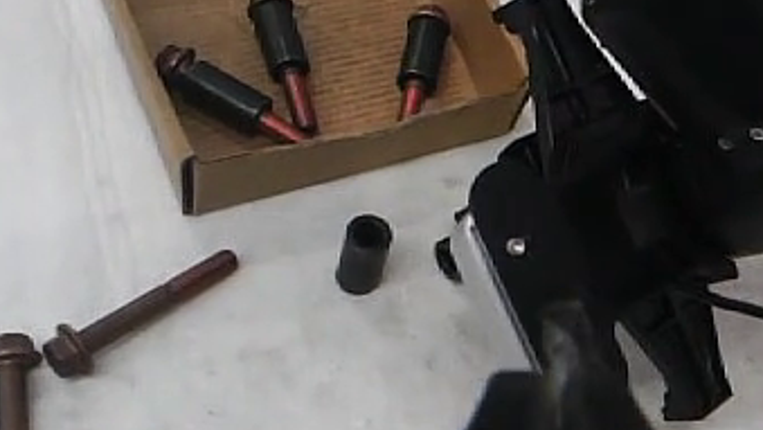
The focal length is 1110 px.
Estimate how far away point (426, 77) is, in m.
0.490
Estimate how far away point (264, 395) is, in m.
0.407
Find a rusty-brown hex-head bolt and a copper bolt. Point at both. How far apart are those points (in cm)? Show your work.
Rusty-brown hex-head bolt: pixel (10, 354), depth: about 37.7 cm
Copper bolt: pixel (70, 354), depth: about 38.2 cm
Offset in the image plane: about 1.8 cm
Depth offset = 38.2 - 37.7 = 0.5 cm
Total distance = sqrt(offset in the image plane^2 + depth offset^2) = sqrt(1.8^2 + 0.5^2) = 1.9 cm
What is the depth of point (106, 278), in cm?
41.7
